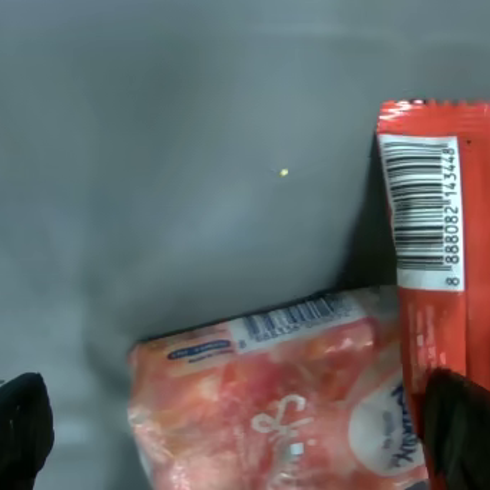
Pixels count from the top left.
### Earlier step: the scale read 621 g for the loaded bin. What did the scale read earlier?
621 g

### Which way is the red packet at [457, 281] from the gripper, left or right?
right

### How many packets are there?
There are two packets.

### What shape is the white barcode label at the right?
It is a rectangle.

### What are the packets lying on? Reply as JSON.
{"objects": "packets", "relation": "on", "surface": "grey surface"}

